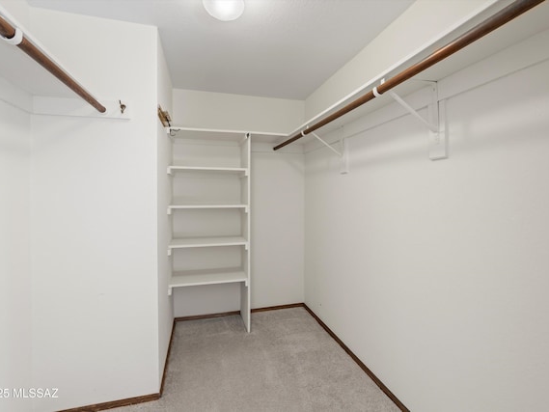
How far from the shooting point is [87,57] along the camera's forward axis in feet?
5.95

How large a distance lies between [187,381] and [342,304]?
1405 millimetres

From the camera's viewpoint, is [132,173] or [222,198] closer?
[132,173]

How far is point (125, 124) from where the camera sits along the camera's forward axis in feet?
6.17

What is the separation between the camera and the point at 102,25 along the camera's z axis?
1829 mm

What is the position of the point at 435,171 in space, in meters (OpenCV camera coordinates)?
(0.89, -0.19, 1.51)

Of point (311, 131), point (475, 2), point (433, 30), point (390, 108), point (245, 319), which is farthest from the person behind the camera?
point (245, 319)

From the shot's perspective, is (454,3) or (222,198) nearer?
(454,3)

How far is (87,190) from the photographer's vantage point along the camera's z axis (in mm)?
1833

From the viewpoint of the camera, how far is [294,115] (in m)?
3.40

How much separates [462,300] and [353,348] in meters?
1.26

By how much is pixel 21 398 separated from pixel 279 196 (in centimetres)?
260

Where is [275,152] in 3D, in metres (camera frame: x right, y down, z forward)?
(0.02, -0.63, 3.34)

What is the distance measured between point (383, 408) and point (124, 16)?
301 centimetres

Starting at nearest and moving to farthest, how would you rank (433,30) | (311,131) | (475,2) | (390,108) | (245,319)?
1. (475,2)
2. (433,30)
3. (390,108)
4. (311,131)
5. (245,319)

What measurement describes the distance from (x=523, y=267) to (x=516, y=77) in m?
0.76

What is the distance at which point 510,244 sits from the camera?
1.13 meters

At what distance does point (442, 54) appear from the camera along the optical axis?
1011mm

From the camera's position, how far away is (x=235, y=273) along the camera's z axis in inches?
118

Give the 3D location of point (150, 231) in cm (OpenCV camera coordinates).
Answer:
(-84, 17, 194)

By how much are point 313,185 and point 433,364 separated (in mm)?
2053

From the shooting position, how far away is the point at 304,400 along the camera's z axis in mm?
1893

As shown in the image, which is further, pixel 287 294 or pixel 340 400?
pixel 287 294
